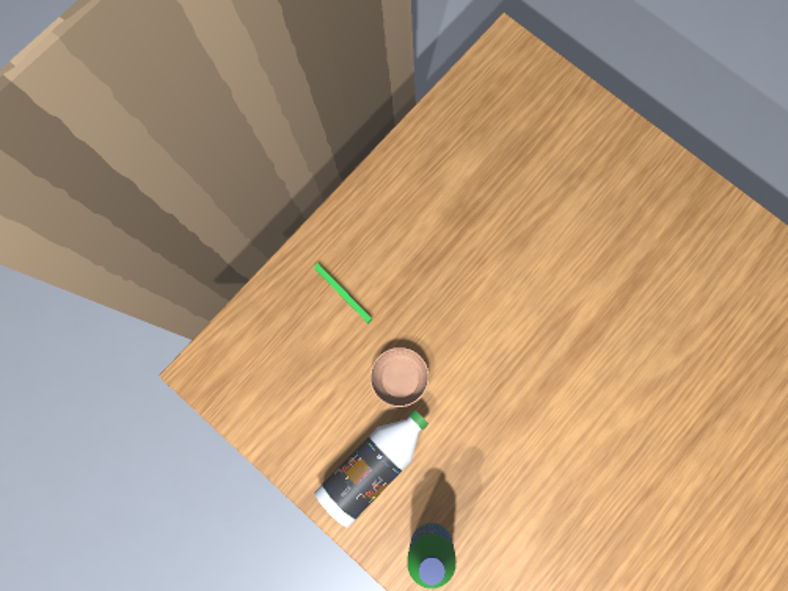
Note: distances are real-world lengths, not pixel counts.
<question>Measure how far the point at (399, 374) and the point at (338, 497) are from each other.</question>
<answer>199 millimeters</answer>
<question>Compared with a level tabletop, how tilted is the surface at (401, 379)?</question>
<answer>0 degrees</answer>
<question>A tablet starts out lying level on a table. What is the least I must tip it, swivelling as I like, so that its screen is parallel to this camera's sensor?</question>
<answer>13 degrees</answer>
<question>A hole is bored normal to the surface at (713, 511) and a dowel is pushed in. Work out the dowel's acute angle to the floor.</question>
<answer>90 degrees</answer>
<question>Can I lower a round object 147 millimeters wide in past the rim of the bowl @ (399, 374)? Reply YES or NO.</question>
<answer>NO</answer>
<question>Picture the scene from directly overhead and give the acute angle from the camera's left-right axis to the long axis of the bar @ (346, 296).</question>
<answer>46 degrees</answer>
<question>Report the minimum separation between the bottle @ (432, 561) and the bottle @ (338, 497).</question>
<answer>72 millimeters</answer>
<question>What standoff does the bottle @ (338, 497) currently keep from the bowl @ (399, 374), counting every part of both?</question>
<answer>8 millimeters</answer>
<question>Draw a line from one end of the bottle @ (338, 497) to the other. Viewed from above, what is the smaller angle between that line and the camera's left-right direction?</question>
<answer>45 degrees</answer>
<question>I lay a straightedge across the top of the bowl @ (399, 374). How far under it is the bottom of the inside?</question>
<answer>27 millimeters</answer>
